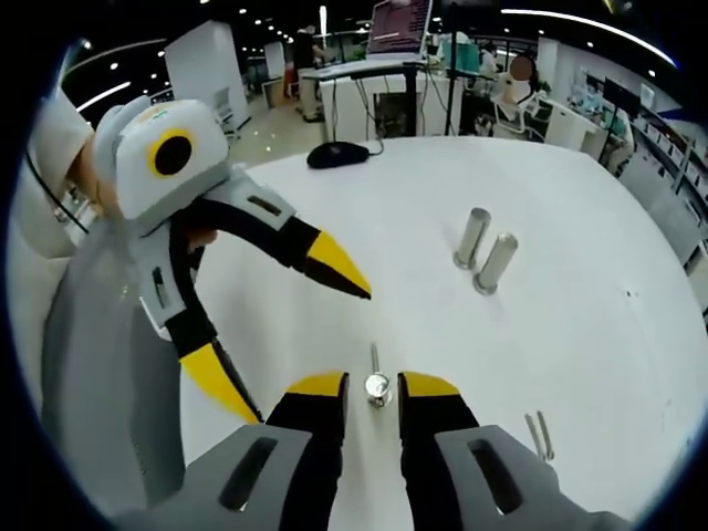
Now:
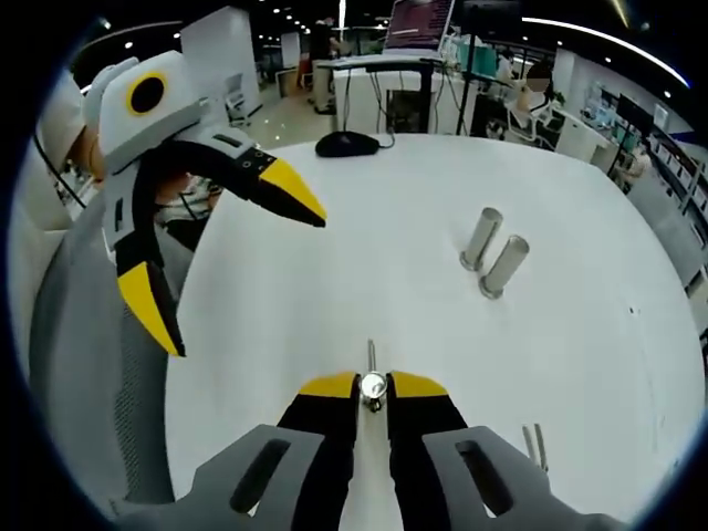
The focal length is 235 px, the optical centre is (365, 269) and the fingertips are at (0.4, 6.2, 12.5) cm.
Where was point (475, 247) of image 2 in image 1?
[466, 246]
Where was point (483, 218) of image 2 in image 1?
[472, 218]
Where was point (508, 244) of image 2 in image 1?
[498, 241]
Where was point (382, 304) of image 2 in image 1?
[382, 308]
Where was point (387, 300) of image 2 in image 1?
[387, 304]
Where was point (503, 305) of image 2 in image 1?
[498, 301]
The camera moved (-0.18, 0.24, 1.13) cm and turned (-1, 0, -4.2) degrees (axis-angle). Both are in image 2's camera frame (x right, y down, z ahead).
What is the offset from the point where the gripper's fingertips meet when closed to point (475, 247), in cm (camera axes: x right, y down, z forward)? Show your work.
Match in image 1: (466, 246)
Lens distortion: small
With the camera's turn undone = (466, 246) rotated by (1, 0, 4.2) degrees = (468, 249)
Disparity in x = 468 - 475 = -7 px, too small to triangulate
Depth ~ 19.9 cm
Right of the camera ~ 10.0 cm
Down from the camera ~ -2.1 cm
From the fingertips = (right, down, depth) - fingertips = (10.0, -2.1, 19.9) - (0.4, 6.2, 12.5) = (9.6, -8.3, 7.4) cm
If I closed now, would that point be between the fingertips? no
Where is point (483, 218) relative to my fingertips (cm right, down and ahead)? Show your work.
Match in image 1: (472, 218)
Lens distortion: too large to triangulate
Depth ~ 17.5 cm
Right of the camera ~ 9.8 cm
Down from the camera ~ -4.3 cm
From the fingertips = (right, down, depth) - fingertips = (9.8, -4.3, 17.5) - (0.4, 6.2, 12.5) = (9.4, -10.5, 5.0) cm
If I closed now, would that point be between the fingertips? no
